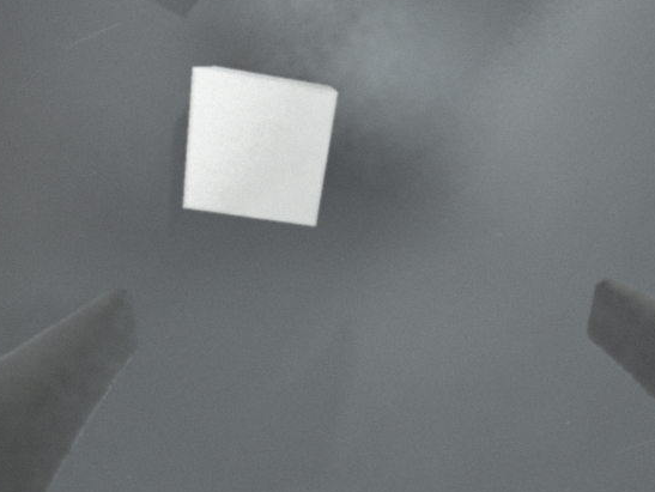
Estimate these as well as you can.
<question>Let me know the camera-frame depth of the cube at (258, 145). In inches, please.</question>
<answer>6.5 inches</answer>
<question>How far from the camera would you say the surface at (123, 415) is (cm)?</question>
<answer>25.9 centimeters</answer>
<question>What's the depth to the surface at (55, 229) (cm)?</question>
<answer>22.2 centimeters</answer>
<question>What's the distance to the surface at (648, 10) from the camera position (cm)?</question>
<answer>20.2 centimeters</answer>
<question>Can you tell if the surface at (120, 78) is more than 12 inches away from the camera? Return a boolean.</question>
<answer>false</answer>
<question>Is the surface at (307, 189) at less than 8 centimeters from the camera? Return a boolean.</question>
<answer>false</answer>
